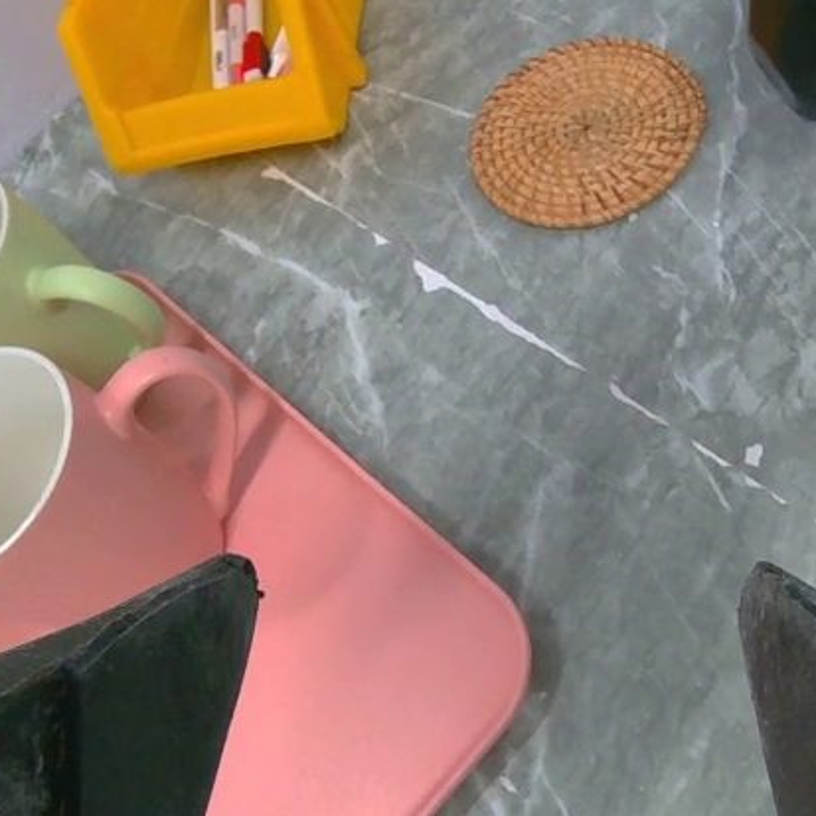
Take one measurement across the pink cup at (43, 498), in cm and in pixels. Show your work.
Physical size ≈ 8.6 cm
Edge pixels: (42, 356), (45, 620)
Apparent size = √((45 − 42)² + (620 − 356)²) = 264 px
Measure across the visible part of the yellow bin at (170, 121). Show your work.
Physical size ≈ 13.1 cm
Edge pixels: (80, 83), (362, 83)
Apparent size = 362 − 80 = 282 px
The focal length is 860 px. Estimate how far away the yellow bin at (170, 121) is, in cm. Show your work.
Distance from the camera = focal length × physical size ÷ apparent size = 860 × 13.1 ÷ 282 = 40.0 cm
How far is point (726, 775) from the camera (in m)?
0.272
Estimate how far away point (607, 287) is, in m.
0.353
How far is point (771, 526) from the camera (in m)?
0.298
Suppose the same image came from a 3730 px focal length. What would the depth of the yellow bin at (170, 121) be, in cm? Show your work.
Distance from the camera = focal length × physical size ÷ apparent size = 3730 × 13.1 ÷ 282 = 173.3 cm
